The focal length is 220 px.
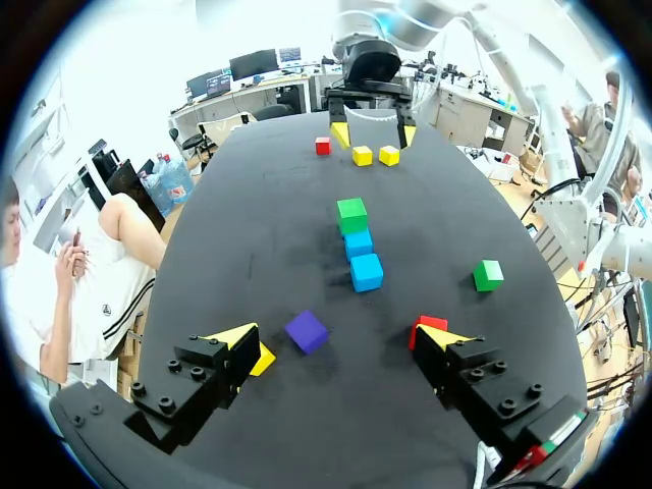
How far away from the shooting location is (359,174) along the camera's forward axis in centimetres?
39.2

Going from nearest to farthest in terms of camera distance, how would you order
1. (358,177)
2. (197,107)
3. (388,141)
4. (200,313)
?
(200,313) → (358,177) → (388,141) → (197,107)

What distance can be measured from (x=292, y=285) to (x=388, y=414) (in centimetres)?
18.3

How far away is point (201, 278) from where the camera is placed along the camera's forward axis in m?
0.26

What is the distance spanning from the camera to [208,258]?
28.3 cm

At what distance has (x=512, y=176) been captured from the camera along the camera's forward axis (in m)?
1.64

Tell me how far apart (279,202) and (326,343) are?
24.3 cm

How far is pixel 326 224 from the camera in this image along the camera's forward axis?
1.033ft

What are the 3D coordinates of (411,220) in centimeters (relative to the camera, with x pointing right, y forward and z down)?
(11.6, 31.5, -4.5)

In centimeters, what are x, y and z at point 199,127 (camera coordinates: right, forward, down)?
(-106.6, 122.1, -94.8)

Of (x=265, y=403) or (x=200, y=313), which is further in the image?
(x=200, y=313)

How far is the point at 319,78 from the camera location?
1955 mm

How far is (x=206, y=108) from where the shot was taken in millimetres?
2236

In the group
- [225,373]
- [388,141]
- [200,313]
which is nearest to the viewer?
[225,373]

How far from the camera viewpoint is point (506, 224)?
307mm

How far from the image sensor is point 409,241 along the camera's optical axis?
290mm

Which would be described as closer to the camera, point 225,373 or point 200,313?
point 225,373

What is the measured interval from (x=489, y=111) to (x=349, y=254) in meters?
2.22

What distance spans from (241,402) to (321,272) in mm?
184

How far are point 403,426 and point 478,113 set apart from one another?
224.8cm

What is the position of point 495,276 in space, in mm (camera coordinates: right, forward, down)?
(201, 214, 34)

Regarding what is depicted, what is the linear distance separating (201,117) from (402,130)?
343.1 cm

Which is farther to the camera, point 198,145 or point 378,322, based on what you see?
point 198,145
